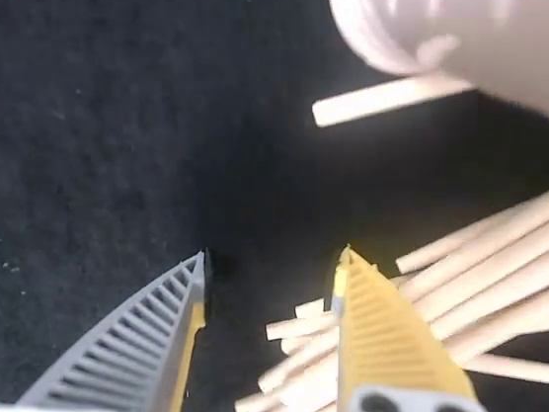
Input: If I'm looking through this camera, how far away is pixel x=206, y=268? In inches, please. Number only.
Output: 4.9
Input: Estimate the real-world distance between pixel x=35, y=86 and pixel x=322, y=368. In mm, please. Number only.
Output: 122
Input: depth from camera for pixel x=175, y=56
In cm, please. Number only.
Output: 11.8
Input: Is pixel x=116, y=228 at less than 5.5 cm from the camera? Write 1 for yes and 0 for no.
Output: 0
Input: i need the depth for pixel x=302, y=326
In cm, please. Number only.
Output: 15.0
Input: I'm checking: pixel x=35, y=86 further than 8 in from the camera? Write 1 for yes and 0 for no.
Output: 0
